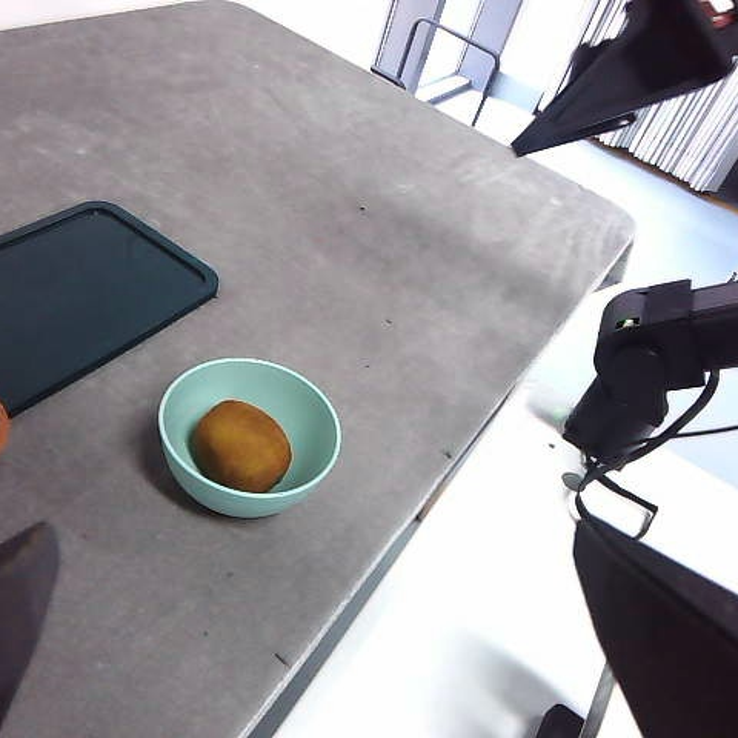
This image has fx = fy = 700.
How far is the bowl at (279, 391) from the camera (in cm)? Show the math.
Actual size ≈ 11.4 cm
Opposite edges: (249, 359), (249, 517)
Size in the image = 517 - 359 = 158 px
Distance from the camera = focal length · actual size / size in the image = 700 · 11.4 / 158 = 50.5 cm
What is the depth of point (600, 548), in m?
0.111
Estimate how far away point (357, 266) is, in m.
0.720
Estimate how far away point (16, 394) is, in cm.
49.4
